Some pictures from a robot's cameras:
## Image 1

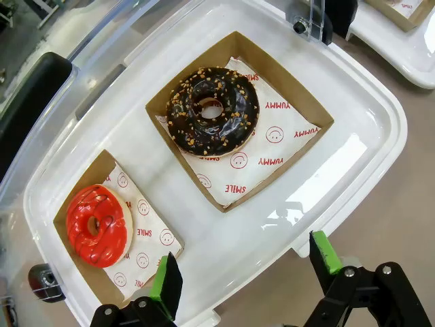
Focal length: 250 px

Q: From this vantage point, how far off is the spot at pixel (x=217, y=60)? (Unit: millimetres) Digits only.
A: 248
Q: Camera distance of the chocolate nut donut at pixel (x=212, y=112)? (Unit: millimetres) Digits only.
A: 238
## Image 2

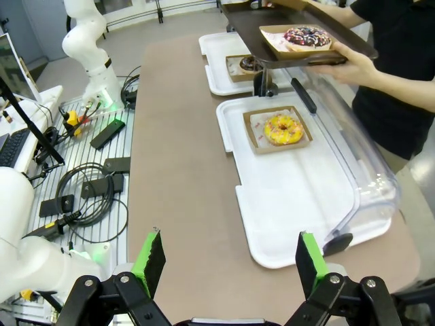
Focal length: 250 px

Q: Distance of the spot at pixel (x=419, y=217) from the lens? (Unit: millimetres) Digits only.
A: 1249
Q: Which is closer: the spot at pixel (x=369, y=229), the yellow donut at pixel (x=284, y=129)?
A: spot at pixel (x=369, y=229)
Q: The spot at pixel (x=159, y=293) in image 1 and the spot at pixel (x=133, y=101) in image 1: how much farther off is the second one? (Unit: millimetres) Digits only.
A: 192
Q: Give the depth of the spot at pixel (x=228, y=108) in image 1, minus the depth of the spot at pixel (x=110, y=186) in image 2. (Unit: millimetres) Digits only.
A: -507
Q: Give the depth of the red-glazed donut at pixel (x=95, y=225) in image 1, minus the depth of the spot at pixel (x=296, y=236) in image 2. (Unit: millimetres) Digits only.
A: -191
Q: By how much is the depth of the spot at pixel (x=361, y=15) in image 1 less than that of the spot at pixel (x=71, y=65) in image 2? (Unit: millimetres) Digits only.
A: 2860
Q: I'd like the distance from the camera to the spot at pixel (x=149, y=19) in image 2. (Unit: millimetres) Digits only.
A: 3819
